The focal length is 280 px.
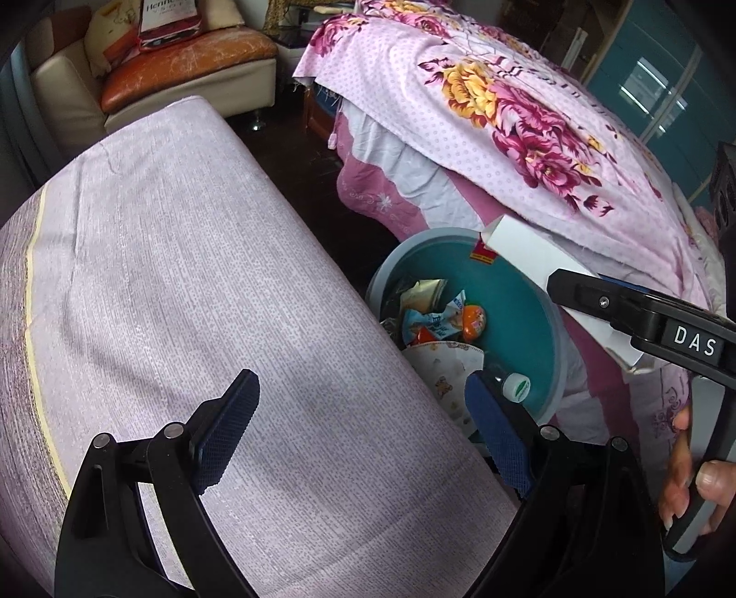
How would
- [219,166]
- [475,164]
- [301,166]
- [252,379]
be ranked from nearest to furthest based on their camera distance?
1. [252,379]
2. [219,166]
3. [475,164]
4. [301,166]

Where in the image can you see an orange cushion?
[184,64]

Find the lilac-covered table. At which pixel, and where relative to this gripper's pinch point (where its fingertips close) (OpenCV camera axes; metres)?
(184, 275), offset (-0.114, -0.050, 0.027)

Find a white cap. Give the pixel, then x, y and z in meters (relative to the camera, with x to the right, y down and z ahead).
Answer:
[515,386], at (0.169, 0.094, 0.263)

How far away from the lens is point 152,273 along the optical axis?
6.05 inches

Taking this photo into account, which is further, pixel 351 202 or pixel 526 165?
pixel 351 202

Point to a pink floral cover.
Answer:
[506,115]

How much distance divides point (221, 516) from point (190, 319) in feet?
0.379

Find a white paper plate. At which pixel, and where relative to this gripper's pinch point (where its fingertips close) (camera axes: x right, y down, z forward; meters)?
(442,368), offset (0.079, 0.032, 0.128)

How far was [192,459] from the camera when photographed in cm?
6.1

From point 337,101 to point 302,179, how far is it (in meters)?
0.438

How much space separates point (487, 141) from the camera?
11.22 inches

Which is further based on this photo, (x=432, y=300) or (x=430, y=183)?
(x=430, y=183)

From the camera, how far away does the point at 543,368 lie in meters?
0.271

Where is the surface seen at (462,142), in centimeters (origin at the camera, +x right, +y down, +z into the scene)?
(14.2, -21.8, 33.1)

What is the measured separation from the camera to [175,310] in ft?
0.484

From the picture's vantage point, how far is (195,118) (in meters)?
0.232

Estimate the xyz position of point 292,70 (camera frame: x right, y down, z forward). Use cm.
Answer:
(-30.5, -103.6, 93.8)

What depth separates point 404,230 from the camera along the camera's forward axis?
0.589m

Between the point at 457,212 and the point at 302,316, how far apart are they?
34.6cm

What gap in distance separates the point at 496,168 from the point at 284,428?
366 millimetres

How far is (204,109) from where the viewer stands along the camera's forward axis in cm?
24.4
